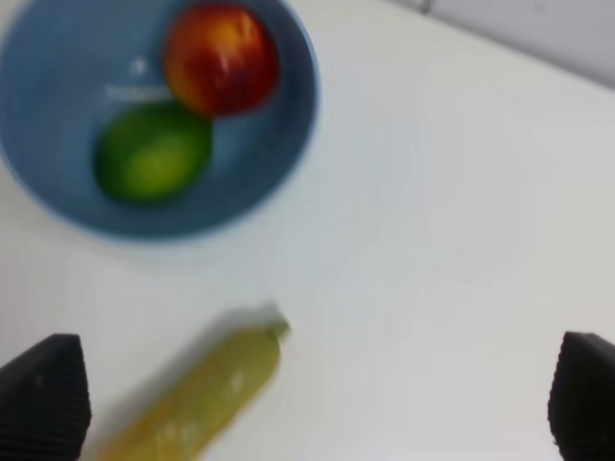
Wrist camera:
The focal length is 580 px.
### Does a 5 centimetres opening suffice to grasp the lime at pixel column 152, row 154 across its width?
nope

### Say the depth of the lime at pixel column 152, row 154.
around 39.1 centimetres

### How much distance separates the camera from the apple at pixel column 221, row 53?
around 37.9 centimetres

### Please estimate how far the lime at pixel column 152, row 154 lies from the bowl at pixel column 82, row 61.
around 8.5 centimetres

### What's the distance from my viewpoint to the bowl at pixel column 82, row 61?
around 40.8 centimetres

